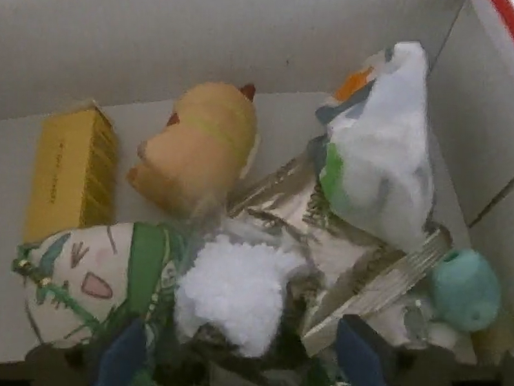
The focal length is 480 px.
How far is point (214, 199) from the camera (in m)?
0.204
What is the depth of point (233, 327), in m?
0.169
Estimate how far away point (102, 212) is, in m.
0.217
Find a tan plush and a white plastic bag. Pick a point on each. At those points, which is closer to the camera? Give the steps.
Tan plush: at (200, 152), depth ≈ 20.2 cm
White plastic bag: at (384, 159), depth ≈ 16.3 cm
Depths: 16.3 < 20.2
Answer: white plastic bag
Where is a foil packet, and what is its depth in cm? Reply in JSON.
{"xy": [345, 262], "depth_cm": 18.7}
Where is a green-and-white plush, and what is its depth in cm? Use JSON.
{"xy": [87, 282], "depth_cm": 16.6}
